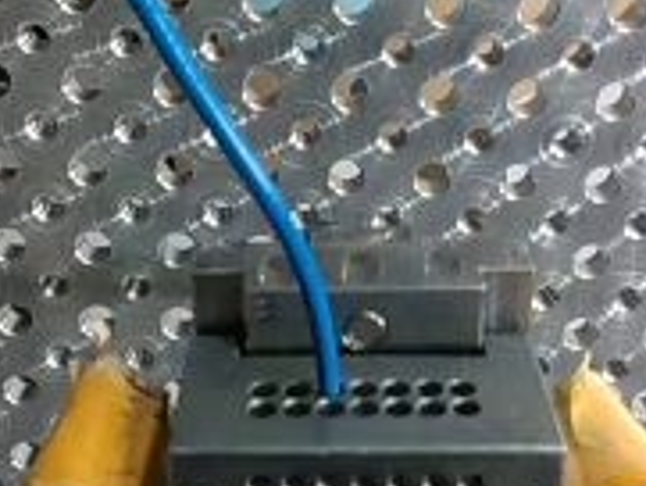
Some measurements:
1. Estimate how far from the lens the spot at pixel <372, 123> is. No need to be exact. Say it as you would aloud.
Twenty-five centimetres
2. Guess how far the spot at pixel <66, 41> is from the lens. No need to be exact. Say it as you would aloud.
Twenty-four centimetres
3. Which is at less depth: the spot at pixel <212, 51> or the spot at pixel <26, 398>?
The spot at pixel <212, 51>
4. I'm wondering how far the spot at pixel <212, 51> is from the spot at pixel <37, 412>. No need to be exact. Say it as you would aloud.
Eleven centimetres
5. Give the depth of the spot at pixel <37, 412> relative to the camera. No need to be exact. Say it as you would aloud.
Twenty-eight centimetres
6. What's the depth of the spot at pixel <73, 19> in this frame? No need to be exact. Say it as you would aloud.
Twenty-four centimetres
7. The spot at pixel <397, 108> — depth? No need to be exact. Say it as you would aloud.
Twenty-four centimetres
